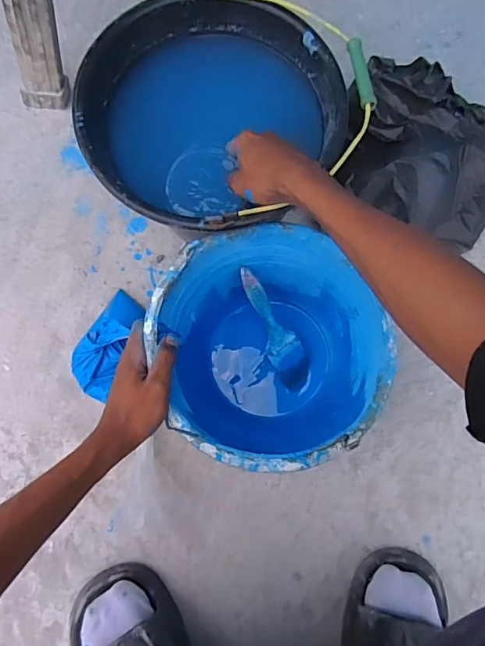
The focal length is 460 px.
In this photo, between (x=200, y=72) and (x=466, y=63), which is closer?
(x=200, y=72)

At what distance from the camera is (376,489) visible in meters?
0.58

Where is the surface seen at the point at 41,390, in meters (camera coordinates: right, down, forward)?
(-0.262, 0.089, 0.622)

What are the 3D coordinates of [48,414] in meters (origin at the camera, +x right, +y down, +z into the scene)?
(-0.252, 0.119, 0.618)

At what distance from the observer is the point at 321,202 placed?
1.223 ft

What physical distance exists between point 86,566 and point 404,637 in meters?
0.39

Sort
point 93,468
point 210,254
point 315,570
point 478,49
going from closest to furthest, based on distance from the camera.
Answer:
point 93,468 < point 210,254 < point 315,570 < point 478,49

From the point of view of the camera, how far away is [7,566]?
0.35 metres

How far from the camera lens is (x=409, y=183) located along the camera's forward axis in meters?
0.57

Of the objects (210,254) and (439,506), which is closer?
(210,254)

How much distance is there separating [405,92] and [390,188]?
0.11 m

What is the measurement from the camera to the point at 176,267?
1.593 feet

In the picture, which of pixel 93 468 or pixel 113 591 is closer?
pixel 93 468

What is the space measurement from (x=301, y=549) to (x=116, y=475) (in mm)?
254

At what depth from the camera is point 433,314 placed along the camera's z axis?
298 mm

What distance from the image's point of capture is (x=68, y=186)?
68.3cm

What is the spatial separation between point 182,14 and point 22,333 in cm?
44.1

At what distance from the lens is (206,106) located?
639mm

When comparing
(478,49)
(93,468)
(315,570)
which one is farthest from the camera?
(478,49)

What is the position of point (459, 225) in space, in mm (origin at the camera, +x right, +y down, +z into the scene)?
(294, -132, 604)

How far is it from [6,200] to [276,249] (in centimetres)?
41.3

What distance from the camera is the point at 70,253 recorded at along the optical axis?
66.2 cm

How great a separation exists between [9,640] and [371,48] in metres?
0.97
